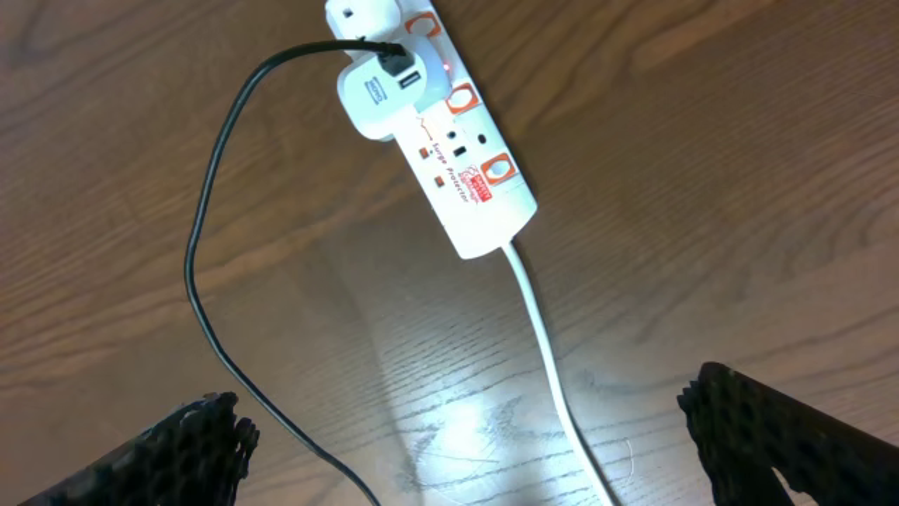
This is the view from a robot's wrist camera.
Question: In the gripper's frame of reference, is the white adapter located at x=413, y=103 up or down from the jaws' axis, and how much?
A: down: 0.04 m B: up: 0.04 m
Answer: B

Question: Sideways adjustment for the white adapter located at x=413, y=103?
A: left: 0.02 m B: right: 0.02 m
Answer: A

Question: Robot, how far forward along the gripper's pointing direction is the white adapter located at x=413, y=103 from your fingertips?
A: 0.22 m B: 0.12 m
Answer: A

